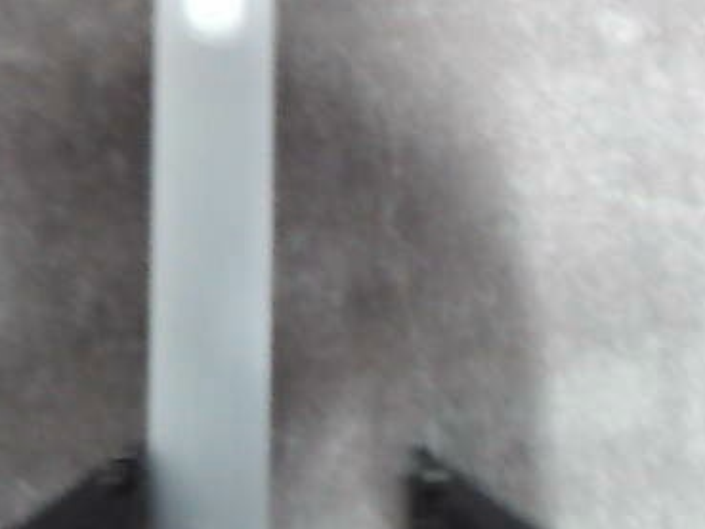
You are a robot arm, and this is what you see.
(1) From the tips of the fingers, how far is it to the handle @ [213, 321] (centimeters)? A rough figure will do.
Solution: Roughly 3 cm.
